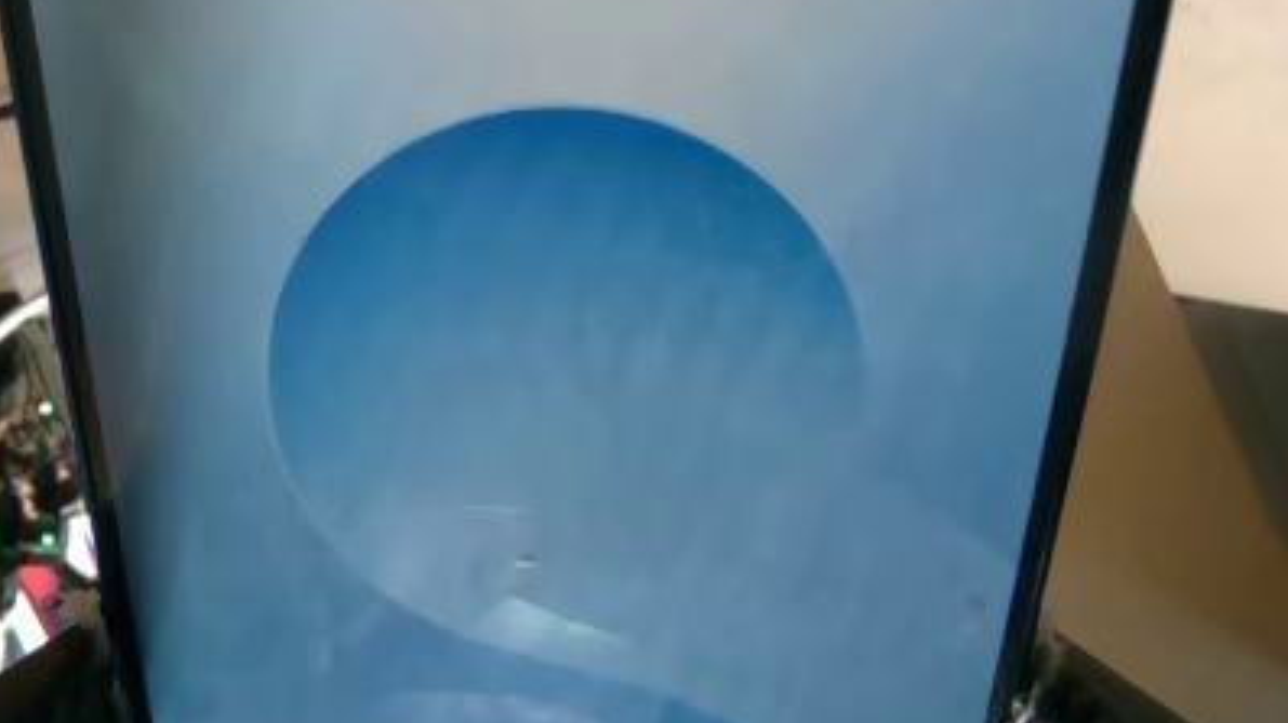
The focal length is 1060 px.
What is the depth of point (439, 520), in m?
0.08
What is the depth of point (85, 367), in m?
0.08
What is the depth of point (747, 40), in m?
0.07
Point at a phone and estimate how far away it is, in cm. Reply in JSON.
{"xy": [585, 47], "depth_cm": 7.1}
